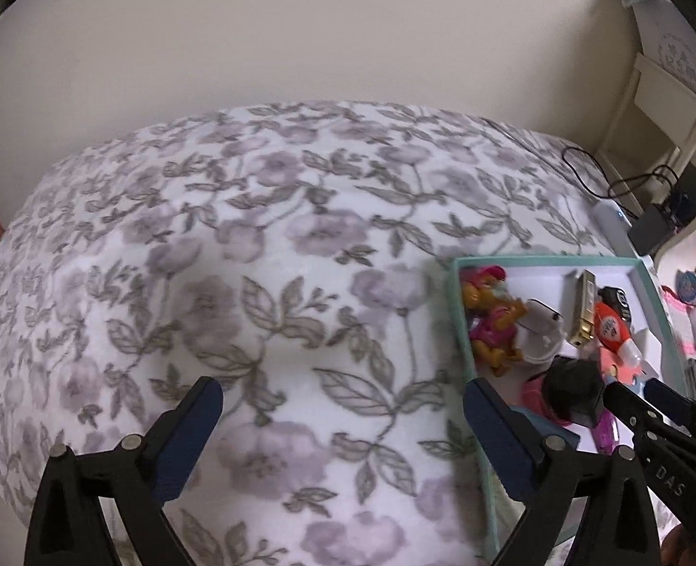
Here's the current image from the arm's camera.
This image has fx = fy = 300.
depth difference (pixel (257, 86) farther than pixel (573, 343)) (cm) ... 20.2
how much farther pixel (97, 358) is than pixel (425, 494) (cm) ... 4.0
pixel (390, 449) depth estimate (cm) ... 17.1
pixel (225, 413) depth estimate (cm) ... 18.1
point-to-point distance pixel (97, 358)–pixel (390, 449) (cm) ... 26.3
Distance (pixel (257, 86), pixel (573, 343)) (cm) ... 55.6
